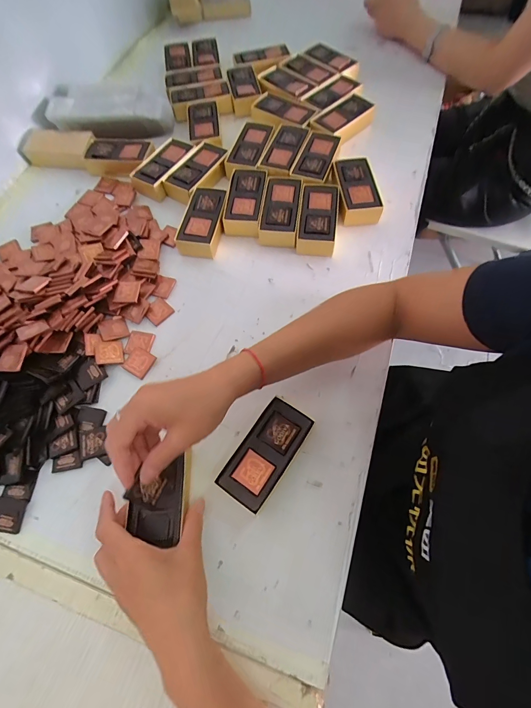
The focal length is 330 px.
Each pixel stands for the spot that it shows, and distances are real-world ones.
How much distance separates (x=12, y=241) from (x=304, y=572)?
641mm

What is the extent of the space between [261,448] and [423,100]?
0.74 metres

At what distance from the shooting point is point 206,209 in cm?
50.1

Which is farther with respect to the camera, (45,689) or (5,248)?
(5,248)

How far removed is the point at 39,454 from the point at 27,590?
0.439ft

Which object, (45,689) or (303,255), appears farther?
(303,255)

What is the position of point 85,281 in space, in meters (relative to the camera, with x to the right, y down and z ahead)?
(-0.245, -0.099, 0.446)

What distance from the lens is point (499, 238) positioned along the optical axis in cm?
89.9

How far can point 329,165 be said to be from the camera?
0.54 metres

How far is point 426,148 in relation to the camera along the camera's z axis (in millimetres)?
615

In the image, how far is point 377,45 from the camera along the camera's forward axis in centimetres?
79.0

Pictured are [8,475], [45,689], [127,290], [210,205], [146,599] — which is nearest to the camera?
[146,599]

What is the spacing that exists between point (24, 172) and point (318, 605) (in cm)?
81.3

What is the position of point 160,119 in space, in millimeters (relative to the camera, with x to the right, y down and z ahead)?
(-194, -434, 605)

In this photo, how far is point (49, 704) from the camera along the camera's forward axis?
29.8 cm

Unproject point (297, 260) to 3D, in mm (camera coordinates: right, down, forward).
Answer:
(48, -139, 490)

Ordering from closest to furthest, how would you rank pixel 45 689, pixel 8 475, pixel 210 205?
1. pixel 45 689
2. pixel 8 475
3. pixel 210 205

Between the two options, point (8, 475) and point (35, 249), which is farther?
point (35, 249)

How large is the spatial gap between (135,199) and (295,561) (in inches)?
23.13

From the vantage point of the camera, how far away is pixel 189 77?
2.178 feet

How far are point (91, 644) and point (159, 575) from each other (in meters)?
0.12

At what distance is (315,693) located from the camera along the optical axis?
11.29 inches

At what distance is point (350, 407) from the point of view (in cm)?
38.9
